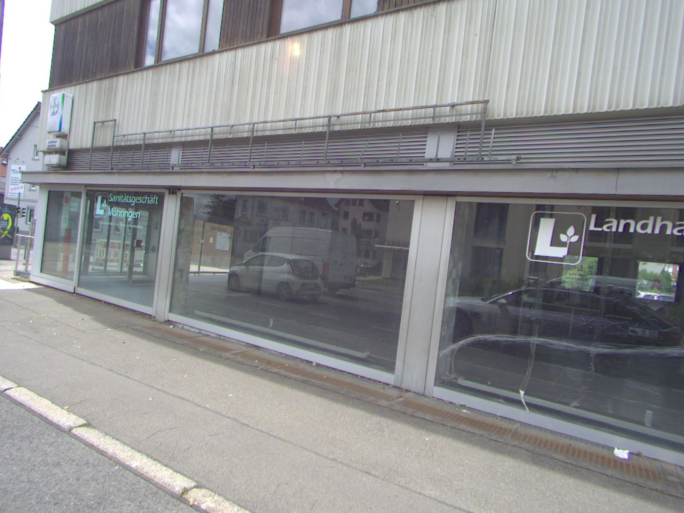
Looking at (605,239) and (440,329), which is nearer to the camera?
(440,329)

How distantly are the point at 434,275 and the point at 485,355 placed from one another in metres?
3.04

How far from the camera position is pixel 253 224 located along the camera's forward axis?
12540mm

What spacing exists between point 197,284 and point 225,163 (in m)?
7.21

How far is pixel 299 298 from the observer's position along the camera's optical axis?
12.1 m

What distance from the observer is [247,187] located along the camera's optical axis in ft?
20.2

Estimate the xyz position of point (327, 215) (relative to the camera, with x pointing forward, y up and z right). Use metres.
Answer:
(11.95, 1.11, -0.41)

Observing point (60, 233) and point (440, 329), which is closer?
point (440, 329)

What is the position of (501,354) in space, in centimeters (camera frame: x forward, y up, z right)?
(757, -169, 285)

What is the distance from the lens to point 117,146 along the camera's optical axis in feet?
27.7

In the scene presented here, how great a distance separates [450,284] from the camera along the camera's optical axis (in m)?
5.05

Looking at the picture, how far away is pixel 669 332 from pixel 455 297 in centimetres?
1078

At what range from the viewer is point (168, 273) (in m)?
7.51

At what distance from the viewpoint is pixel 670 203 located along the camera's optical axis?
12.8 ft

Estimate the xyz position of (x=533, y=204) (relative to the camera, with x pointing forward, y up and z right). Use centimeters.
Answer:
(449, 52, 201)

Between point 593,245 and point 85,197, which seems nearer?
point 85,197

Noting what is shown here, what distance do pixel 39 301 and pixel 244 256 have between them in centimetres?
544

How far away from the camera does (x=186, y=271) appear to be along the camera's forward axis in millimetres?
7735

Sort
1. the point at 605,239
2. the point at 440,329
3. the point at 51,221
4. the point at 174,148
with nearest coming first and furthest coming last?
1. the point at 440,329
2. the point at 174,148
3. the point at 51,221
4. the point at 605,239

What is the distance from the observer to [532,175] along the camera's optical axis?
13.8ft

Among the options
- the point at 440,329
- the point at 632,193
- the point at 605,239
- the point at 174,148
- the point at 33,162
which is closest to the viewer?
the point at 632,193

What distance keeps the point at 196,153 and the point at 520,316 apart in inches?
308

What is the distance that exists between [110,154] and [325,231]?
559 centimetres
